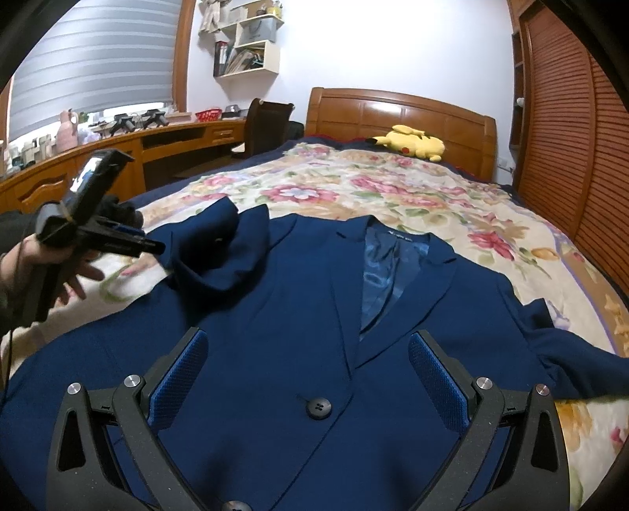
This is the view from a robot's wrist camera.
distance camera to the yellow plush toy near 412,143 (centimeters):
130.4
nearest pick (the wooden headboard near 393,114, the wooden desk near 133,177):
wooden desk
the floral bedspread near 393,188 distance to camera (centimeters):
83.6
